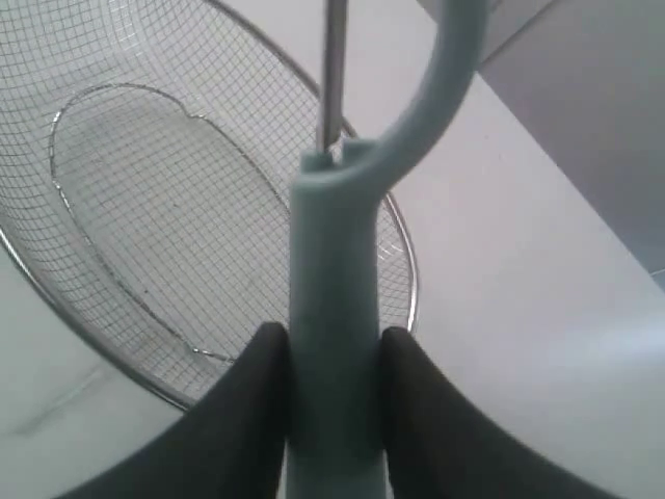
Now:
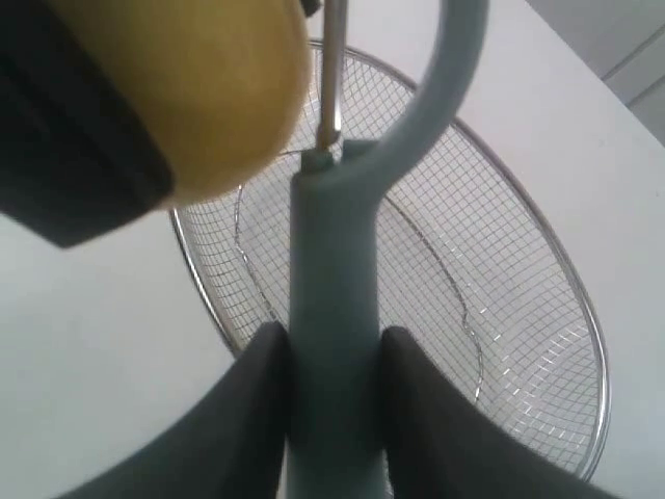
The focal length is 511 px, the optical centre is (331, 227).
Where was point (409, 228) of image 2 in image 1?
[247, 163]
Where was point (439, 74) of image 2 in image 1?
moved
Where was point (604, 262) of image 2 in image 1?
[434, 195]
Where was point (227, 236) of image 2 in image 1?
[39, 170]
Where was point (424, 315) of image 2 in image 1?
[260, 246]
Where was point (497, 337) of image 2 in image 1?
hidden
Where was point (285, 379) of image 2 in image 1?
on the gripper
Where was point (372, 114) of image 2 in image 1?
[203, 47]
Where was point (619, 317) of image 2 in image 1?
[445, 243]
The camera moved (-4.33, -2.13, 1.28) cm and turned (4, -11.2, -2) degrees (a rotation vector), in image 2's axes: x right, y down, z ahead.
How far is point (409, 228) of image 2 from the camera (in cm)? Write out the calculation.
Same point in image 1: (247, 163)
Lens distortion: small
Corrected for the turn = (247, 163) rotated by (-4, 11.2, 2) degrees = (349, 199)
Shift in x = 349 - 409 = -60 px
Pixels from centre = 349 - 331 = 18 px
Depth = (focal length * move right - pixels from centre * move ahead) / shift = (511 * (-4.33) - 18 * 1.28) / (-60) = (-2212.63 - 23.04) / (-60) = -2235.67 / (-60) = 37.3 cm
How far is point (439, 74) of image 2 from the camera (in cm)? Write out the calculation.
Same point in image 1: it moved, so can't triangulate
Depth by eye ~ 10.2 cm
